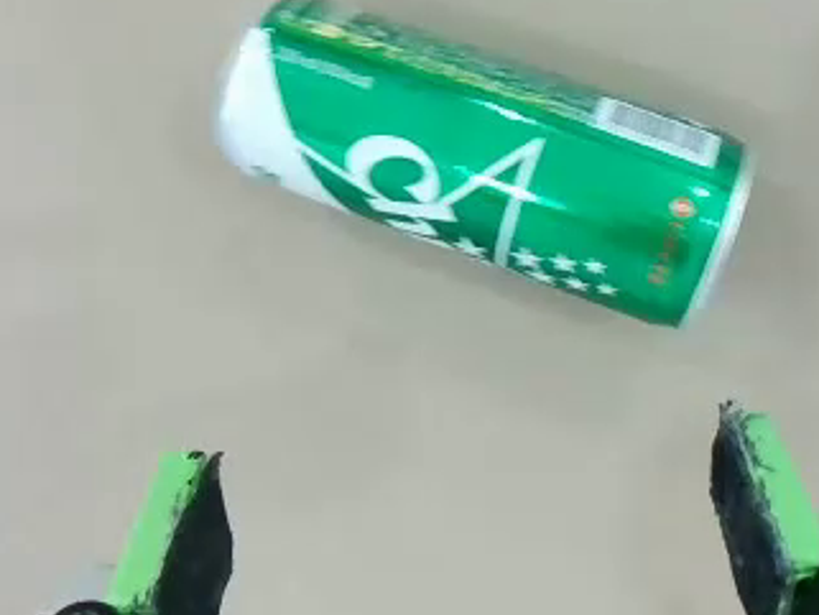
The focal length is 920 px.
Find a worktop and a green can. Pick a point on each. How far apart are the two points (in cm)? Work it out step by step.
Worktop: pixel (3, 343), depth ≈ 32.8 cm
Green can: pixel (486, 195), depth ≈ 21.5 cm
Gap in the image plane ≈ 19.9 cm
Depth gap = 32.8 - 21.5 = 11.3 cm
Straight-line distance = √(gap in the image plane² + depth gap²) = √(19.9² + 11.3²) = 22.9 cm
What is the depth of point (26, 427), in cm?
33.3
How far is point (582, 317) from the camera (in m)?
0.275
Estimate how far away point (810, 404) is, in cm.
26.3
